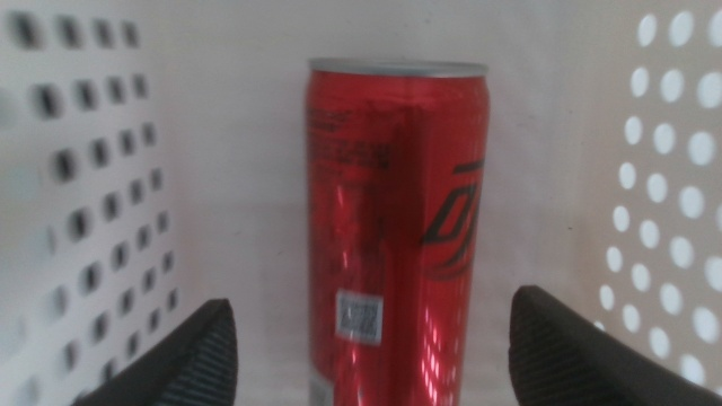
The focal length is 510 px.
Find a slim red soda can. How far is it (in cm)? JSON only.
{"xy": [394, 226], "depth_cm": 15.6}
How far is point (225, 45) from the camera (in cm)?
18.9
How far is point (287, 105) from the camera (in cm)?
19.7
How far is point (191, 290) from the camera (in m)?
0.211
